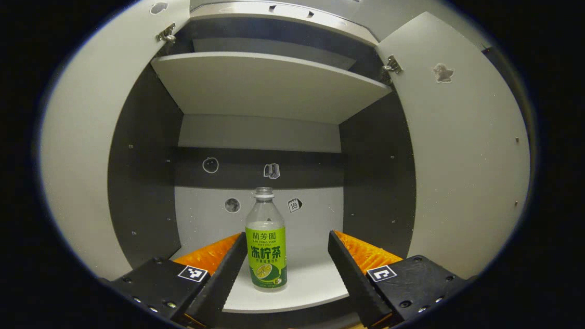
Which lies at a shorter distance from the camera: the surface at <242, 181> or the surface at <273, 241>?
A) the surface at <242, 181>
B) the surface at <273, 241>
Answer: B) the surface at <273, 241>
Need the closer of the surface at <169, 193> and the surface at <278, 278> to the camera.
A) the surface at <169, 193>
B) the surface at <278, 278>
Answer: B) the surface at <278, 278>
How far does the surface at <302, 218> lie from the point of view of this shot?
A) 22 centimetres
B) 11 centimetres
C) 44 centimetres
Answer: C) 44 centimetres
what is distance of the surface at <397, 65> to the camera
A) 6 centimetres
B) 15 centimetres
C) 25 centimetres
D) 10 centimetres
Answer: C) 25 centimetres
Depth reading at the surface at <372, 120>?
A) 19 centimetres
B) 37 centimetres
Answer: B) 37 centimetres
